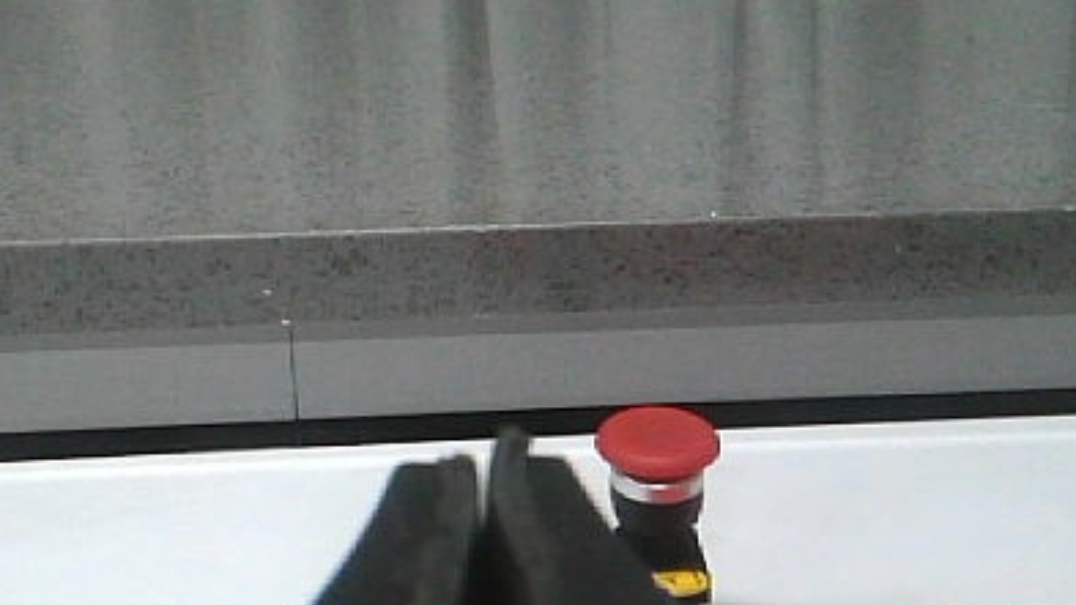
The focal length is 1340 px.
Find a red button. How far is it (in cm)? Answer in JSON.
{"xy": [661, 444], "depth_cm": 41.5}
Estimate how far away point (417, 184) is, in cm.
60.4
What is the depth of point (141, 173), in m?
0.628
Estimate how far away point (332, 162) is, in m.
0.640
